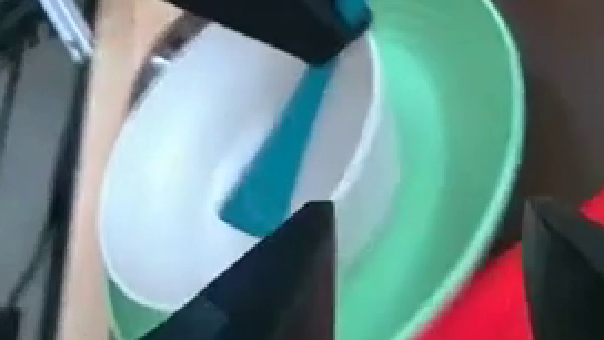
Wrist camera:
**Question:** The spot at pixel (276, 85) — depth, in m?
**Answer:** Roughly 0.418 m from the viewpoint.

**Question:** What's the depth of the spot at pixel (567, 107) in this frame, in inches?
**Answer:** Looks like 12.8 in.

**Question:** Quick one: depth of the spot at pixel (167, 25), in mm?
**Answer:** Somewhere near 594 mm.

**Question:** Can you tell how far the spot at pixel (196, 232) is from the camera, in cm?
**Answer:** 40.4 cm from the camera.

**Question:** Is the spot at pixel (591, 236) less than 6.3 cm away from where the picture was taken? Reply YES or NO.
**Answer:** NO

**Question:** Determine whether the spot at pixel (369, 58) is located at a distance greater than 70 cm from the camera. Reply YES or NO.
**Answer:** NO

